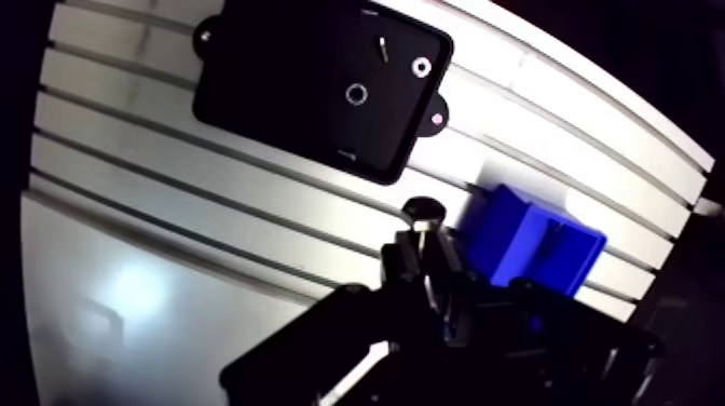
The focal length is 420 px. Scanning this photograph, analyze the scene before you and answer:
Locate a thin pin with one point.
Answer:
(383, 45)

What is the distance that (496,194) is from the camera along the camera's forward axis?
39.2 centimetres

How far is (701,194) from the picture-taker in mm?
425

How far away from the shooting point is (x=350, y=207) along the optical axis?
0.402m

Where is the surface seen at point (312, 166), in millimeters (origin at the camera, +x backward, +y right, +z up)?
(-387, -32, 38)

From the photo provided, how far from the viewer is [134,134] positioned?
0.371 meters

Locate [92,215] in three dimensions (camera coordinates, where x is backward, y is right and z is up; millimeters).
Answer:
(-402, -286, -9)

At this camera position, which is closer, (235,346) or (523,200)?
(523,200)

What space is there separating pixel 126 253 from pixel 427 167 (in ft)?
1.089

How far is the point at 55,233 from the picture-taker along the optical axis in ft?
1.304

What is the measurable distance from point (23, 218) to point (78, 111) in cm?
16.2

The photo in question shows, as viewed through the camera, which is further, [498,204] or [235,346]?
[235,346]

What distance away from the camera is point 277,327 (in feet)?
1.446

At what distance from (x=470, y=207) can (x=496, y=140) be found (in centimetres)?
7.2

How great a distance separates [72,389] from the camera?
492 millimetres

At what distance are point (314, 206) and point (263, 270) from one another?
0.091 m

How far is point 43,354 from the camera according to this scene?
466 mm

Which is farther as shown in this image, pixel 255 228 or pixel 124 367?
pixel 124 367
